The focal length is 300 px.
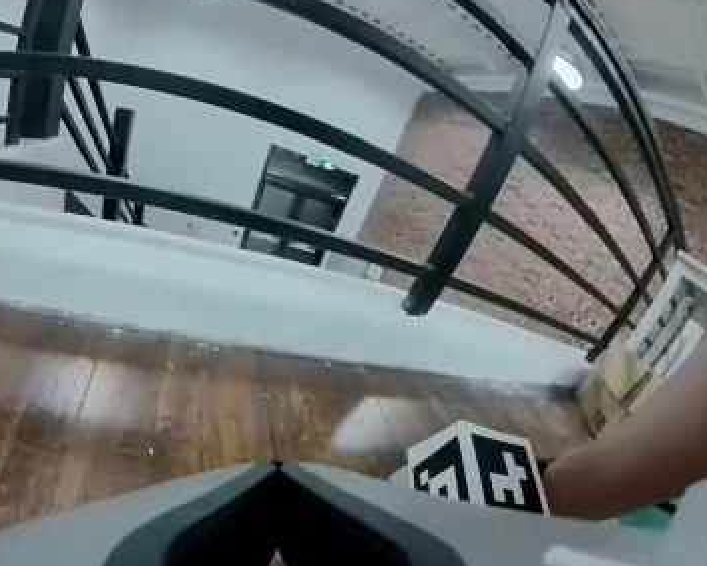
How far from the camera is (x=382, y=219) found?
604.4cm

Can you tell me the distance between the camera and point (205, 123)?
432.0 cm

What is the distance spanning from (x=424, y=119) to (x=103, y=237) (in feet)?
19.965

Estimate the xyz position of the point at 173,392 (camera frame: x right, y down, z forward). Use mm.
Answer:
(-255, 158, 364)

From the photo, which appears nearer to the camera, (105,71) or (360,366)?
(105,71)

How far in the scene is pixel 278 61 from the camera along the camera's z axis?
4.344 meters

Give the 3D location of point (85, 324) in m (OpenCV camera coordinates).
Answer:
(-0.439, 0.059, 0.371)

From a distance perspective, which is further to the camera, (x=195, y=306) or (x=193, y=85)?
(x=195, y=306)

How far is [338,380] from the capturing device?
58.9cm

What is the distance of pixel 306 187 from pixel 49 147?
5026 mm

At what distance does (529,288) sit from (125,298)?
3.903m

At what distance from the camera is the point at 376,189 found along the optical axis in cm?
637.4

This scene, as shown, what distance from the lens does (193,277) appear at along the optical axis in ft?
1.546

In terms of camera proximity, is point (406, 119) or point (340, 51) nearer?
point (340, 51)

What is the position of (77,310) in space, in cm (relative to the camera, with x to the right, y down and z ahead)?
(-45.4, 3.3, 36.8)

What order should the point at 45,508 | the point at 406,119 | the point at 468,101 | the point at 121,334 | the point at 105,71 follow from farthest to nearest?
the point at 406,119 > the point at 468,101 > the point at 121,334 > the point at 105,71 > the point at 45,508

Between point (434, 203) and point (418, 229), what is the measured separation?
1.613ft

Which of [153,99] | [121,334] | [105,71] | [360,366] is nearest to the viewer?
[105,71]

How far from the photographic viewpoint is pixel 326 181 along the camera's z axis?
229.95 inches

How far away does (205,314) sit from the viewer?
1.588 ft

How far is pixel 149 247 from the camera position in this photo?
0.473 metres

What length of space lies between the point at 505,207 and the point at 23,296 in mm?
4497

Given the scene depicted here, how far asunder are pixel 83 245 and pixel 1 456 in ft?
1.200
